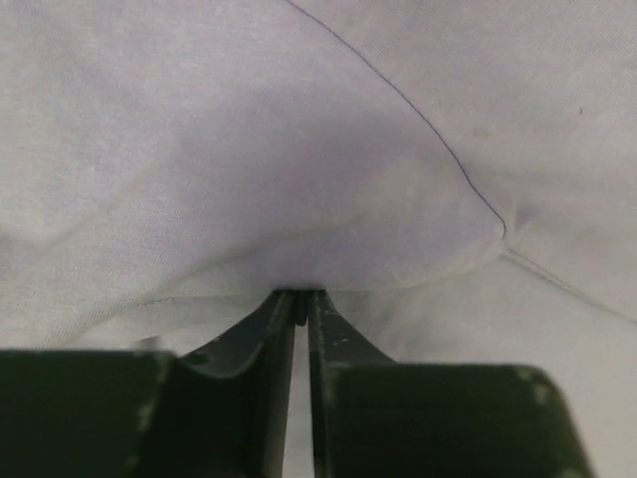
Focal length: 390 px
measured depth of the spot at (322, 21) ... 127 mm
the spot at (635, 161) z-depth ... 162 mm
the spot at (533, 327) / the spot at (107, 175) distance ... 190 mm
